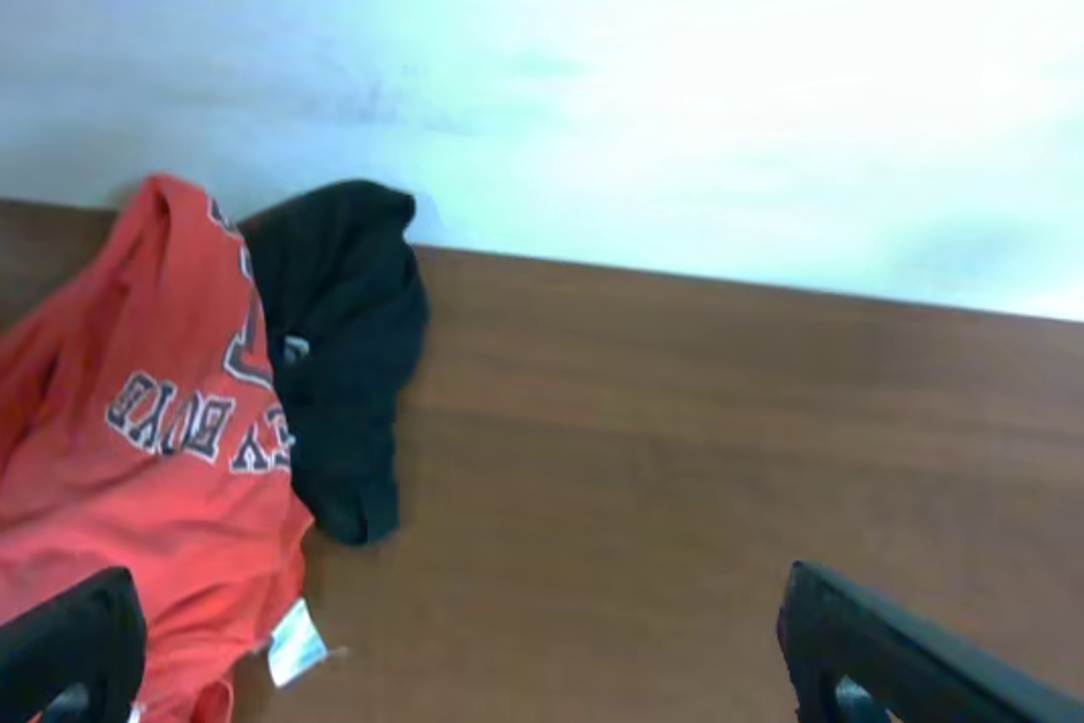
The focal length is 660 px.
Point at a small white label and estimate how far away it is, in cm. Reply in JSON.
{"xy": [295, 652], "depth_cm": 37.3}
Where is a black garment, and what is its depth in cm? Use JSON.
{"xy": [346, 303], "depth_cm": 45.7}
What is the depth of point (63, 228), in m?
0.55
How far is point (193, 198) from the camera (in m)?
0.44
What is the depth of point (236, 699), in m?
0.36
